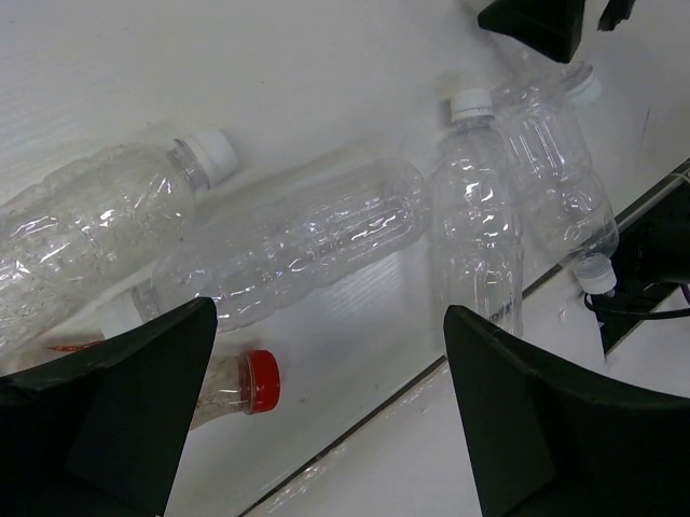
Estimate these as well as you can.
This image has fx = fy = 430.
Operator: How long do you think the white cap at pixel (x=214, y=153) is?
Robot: 31 mm.
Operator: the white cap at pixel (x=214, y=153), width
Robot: 21 mm.
